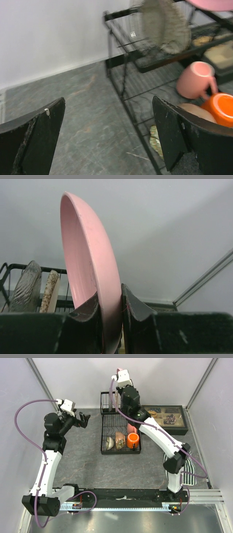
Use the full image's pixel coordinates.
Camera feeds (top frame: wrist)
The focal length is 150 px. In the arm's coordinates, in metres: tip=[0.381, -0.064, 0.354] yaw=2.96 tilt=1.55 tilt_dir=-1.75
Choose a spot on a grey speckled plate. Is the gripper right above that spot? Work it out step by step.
Grey speckled plate: at (162, 24)
Spot straight below the gripper: (119, 166)
Offset right in the picture ≈ 0.102 m
Offset up in the picture ≈ 0.194 m
Picture right, in the arm's axes = (cos(yaw), sin(yaw)) = (cos(2.96), sin(2.96)) = (-0.984, 0.181)
Picture up, in the arm's axes = (-sin(yaw), cos(yaw)) = (-0.181, -0.984)
Move = offset right * picture right + offset up * picture up = 0.102 * (-0.984, 0.181) + 0.194 * (-0.181, -0.984) = (-0.135, -0.172) m
New position = tip + move = (0.381, -0.064) + (-0.135, -0.172) = (0.246, -0.236) m
Length of the move = sqrt((-0.135)^2 + (-0.172)^2) = 0.219 m
Lined up (within 0.02 m)? 0.219 >= 0.02, so no
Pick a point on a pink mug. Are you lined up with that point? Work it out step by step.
Pink mug: at (194, 79)
Spot straight below the gripper: (119, 166)
Offset right in the picture ≈ 0.225 m
Offset up in the picture ≈ 0.198 m
Picture right, in the arm's axes = (cos(yaw), sin(yaw)) = (cos(2.96), sin(2.96)) = (-0.984, 0.181)
Picture up, in the arm's axes = (-sin(yaw), cos(yaw)) = (-0.181, -0.984)
Move = offset right * picture right + offset up * picture up = 0.225 * (-0.984, 0.181) + 0.198 * (-0.181, -0.984) = (-0.257, -0.154) m
New position = tip + move = (0.381, -0.064) + (-0.257, -0.154) = (0.124, -0.218) m
Length of the move = sqrt((-0.257)^2 + (-0.154)^2) = 0.300 m
Lined up (within 0.02 m)? 0.300 >= 0.02, so no
